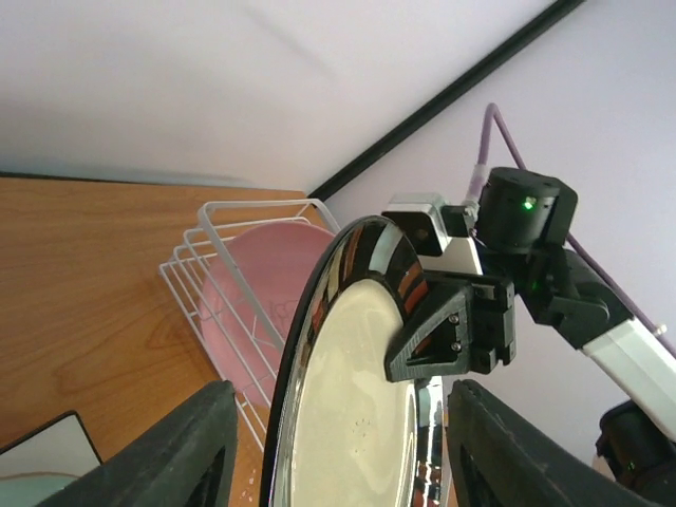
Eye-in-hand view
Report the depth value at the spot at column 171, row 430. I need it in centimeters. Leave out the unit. 6.8
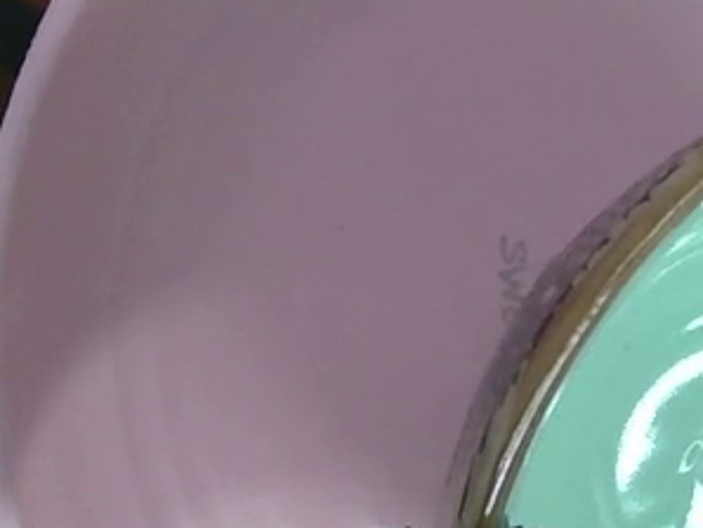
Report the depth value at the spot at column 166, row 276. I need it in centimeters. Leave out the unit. 12.9
